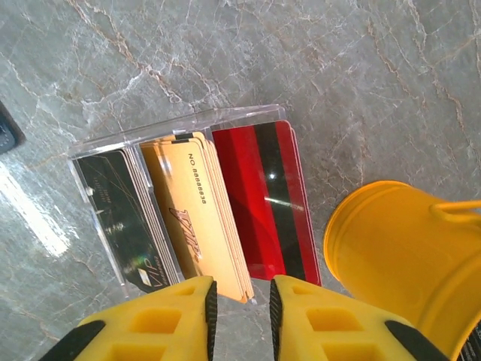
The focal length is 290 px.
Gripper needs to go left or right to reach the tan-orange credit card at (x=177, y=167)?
left
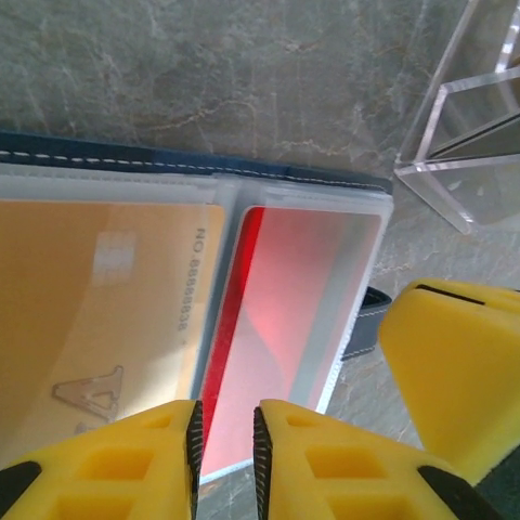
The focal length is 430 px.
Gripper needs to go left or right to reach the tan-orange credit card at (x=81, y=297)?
left
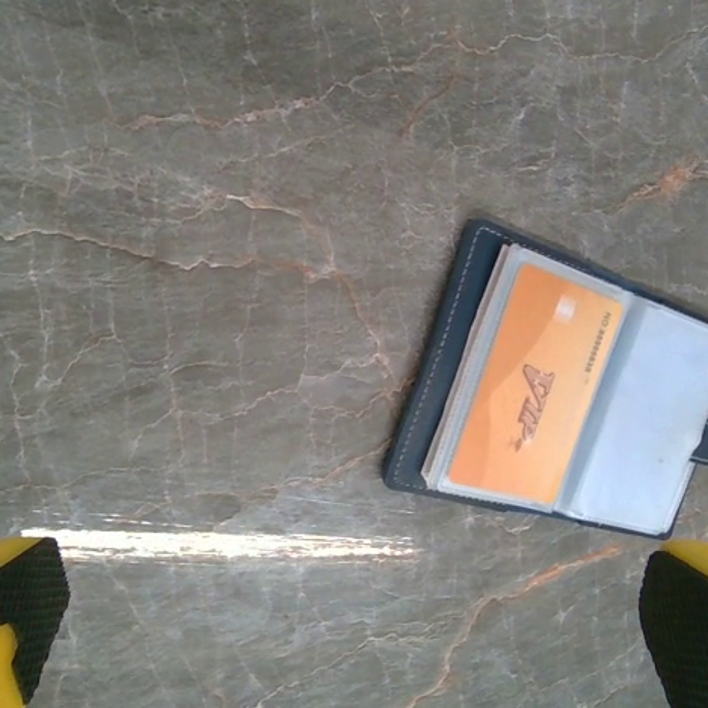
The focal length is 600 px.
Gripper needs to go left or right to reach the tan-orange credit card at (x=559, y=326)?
right
